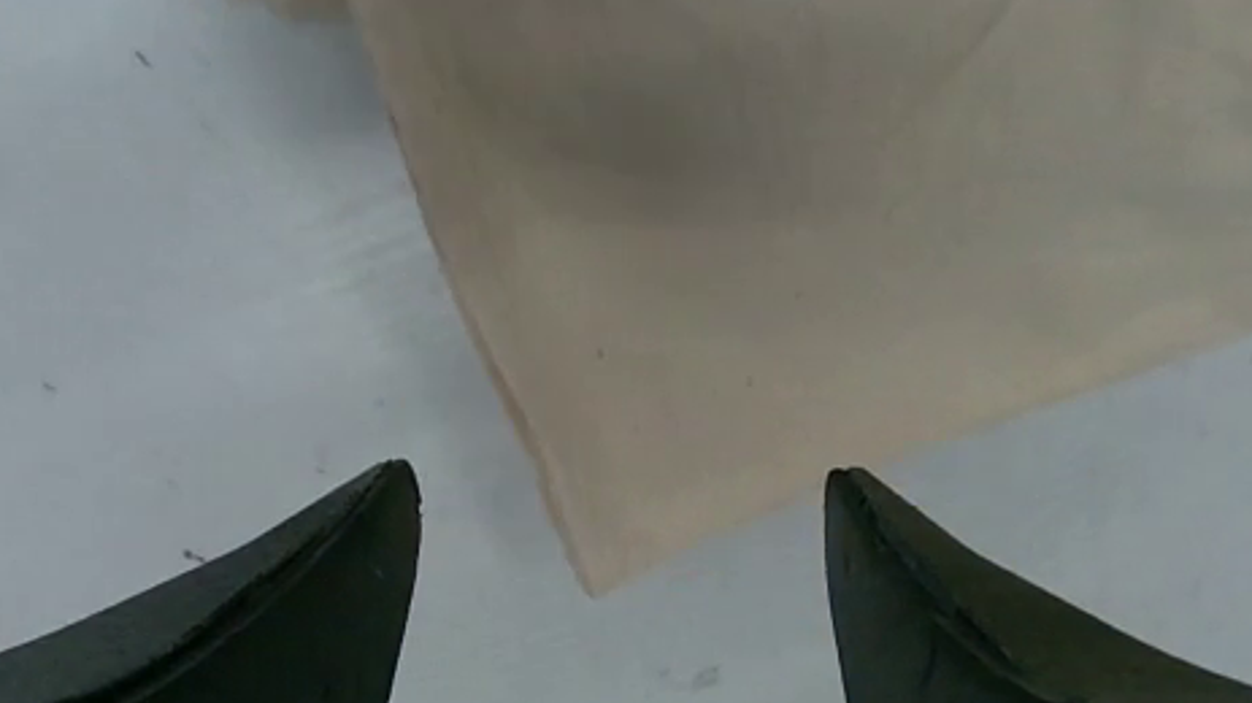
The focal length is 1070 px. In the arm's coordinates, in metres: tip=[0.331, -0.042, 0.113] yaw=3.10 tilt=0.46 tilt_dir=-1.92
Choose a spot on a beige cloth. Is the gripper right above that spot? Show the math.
Beige cloth: pixel (877, 77)
Going straight down, the gripper lands at: (582, 266)
Offset right in the image ≈ 0.062 m
Offset up in the image ≈ 0.040 m
Image right, in the arm's axes = (cos(yaw), sin(yaw)) = (cos(3.10), sin(3.10)) = (-0.999, 0.042)
Image up, in the arm's axes = (-sin(yaw), cos(yaw)) = (-0.042, -0.999)
Move = offset right × image right + offset up × image up = 0.062 × (-0.999, 0.042) + 0.040 × (-0.042, -0.999) = (-0.064, -0.037) m
Target = tip + move = (0.331, -0.042) + (-0.064, -0.037) = (0.267, -0.079) m
Length of the move = √((-0.064)² + (-0.037)²) = 0.074 m
Lined up (within 0.02 m)? 0.074 ≥ 0.02, so no
